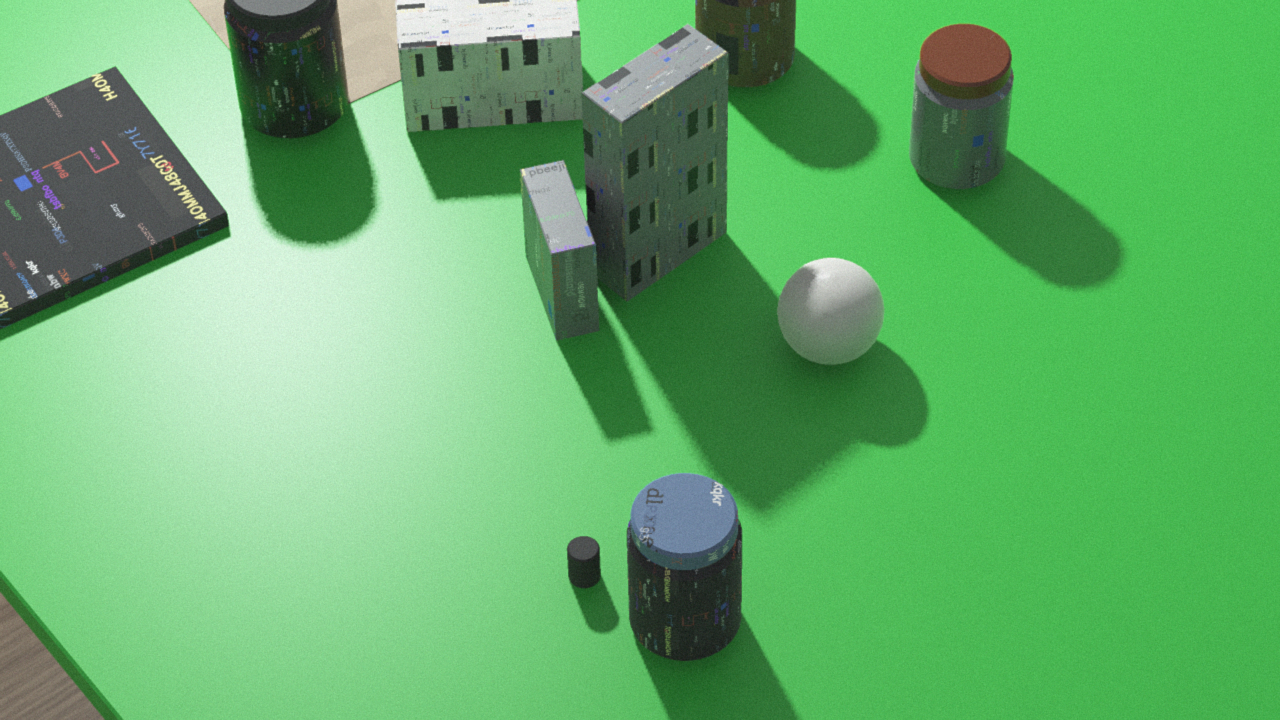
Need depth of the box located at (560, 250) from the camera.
Around 191 cm

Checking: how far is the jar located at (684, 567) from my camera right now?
Around 174 cm

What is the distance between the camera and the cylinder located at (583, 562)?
Around 183 cm

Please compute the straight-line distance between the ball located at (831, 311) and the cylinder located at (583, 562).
Around 23 cm

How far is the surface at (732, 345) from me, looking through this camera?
Around 197 cm

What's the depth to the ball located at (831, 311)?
Around 191 cm

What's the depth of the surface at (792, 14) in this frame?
Around 209 cm

